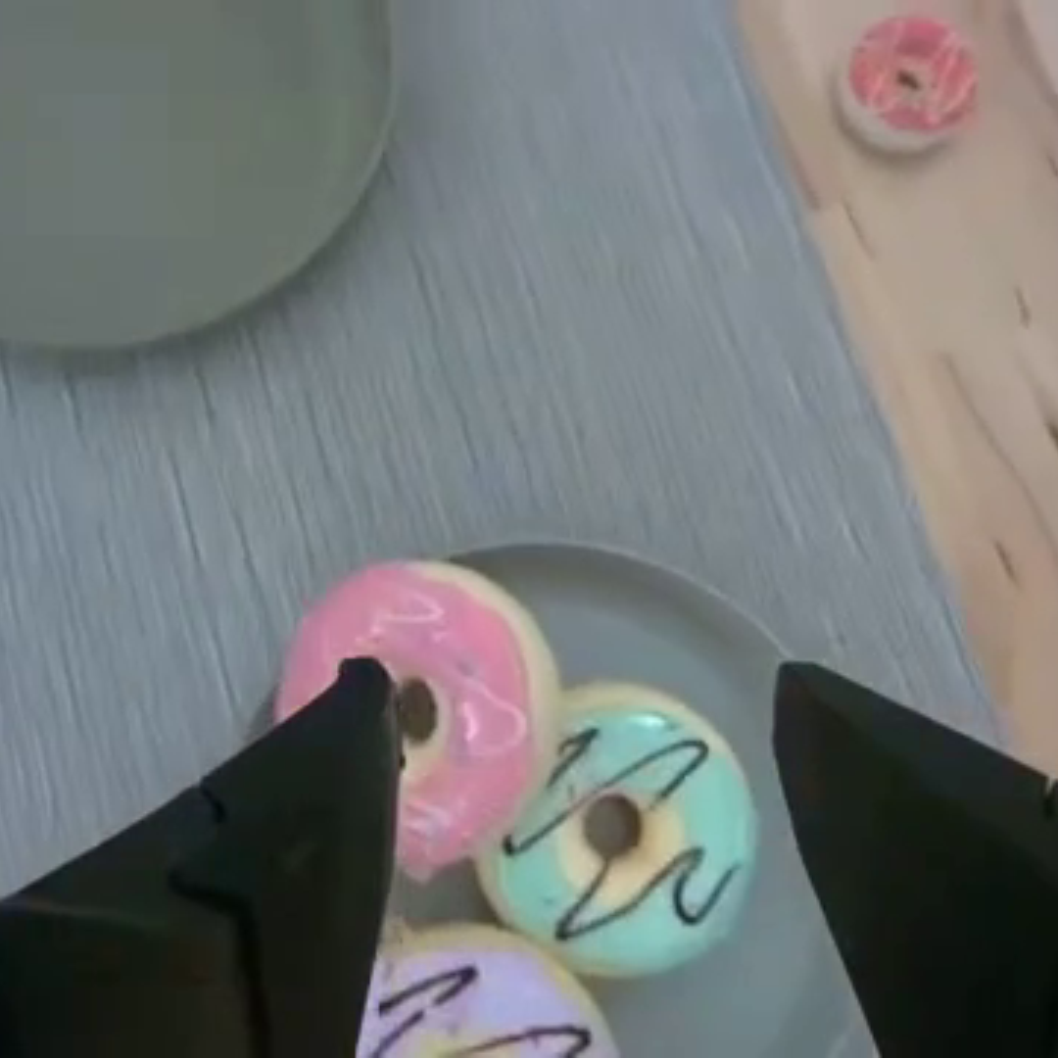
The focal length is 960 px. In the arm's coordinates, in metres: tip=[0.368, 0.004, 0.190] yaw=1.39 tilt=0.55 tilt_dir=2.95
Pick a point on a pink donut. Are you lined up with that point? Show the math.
Pink donut: pixel (415, 615)
Where the gripper would land: (535, 708)
Offset right in the image ≈ -0.031 m
Offset up in the image ≈ 0.024 m
Image right, in the arm's axes = (cos(yaw), sin(yaw)) = (cos(1.39), sin(1.39)) = (0.180, 0.984)
Image up, in the arm's axes = (-sin(yaw), cos(yaw)) = (-0.984, 0.180)
Move = offset right × image right + offset up × image up = -0.031 × (0.180, 0.984) + 0.024 × (-0.984, 0.180) = (-0.029, -0.026) m
New position = tip + move = (0.368, 0.004) + (-0.029, -0.026) = (0.339, -0.022) m
Distance to move = √((-0.029)² + (-0.026)²) = 0.039 m
Lined up (within 0.02 m)? 0.039 ≥ 0.02, so no
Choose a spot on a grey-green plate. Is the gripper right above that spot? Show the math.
Grey-green plate: pixel (101, 157)
Where the gripper would land: (535, 708)
Offset right in the image ≈ -0.148 m
Offset up in the image ≈ 0.188 m
Image right, in the arm's axes = (cos(yaw), sin(yaw)) = (cos(1.39), sin(1.39)) = (0.180, 0.984)
Image up, in the arm's axes = (-sin(yaw), cos(yaw)) = (-0.984, 0.180)
Move = offset right × image right + offset up × image up = -0.148 × (0.180, 0.984) + 0.188 × (-0.984, 0.180) = (-0.212, -0.112) m
New position = tip + move = (0.368, 0.004) + (-0.212, -0.112) = (0.156, -0.108) m
Distance to move = √((-0.212)² + (-0.112)²) = 0.240 m
Lined up (within 0.02 m)? 0.240 ≥ 0.02, so no
